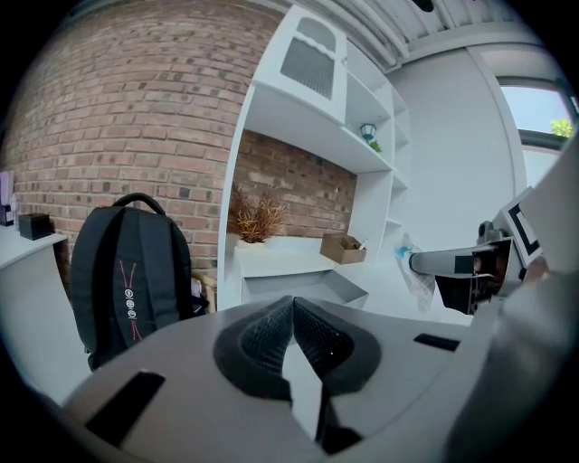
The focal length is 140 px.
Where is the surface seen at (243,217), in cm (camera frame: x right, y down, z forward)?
(-13.7, -3.6, 38.4)

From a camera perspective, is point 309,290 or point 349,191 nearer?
point 309,290

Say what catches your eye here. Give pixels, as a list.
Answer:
- packet (420, 288)

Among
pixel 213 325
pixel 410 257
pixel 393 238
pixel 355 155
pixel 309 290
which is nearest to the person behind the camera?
pixel 213 325

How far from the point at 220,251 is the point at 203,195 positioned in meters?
0.342

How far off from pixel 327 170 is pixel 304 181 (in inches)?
7.03

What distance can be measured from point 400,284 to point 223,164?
87.5 centimetres

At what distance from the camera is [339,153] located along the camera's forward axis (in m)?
0.563

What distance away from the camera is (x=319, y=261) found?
0.376 meters

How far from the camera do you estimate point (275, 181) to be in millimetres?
627

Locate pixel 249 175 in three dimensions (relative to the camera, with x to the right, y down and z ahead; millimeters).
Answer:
(-183, -238, 564)

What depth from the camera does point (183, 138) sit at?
1.318ft

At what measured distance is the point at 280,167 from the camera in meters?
0.624

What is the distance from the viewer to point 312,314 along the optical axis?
0.081 meters

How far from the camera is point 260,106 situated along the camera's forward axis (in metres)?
0.322

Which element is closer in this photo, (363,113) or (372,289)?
(372,289)

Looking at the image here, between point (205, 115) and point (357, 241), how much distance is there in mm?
963

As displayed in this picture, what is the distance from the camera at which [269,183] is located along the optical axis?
0.615 metres
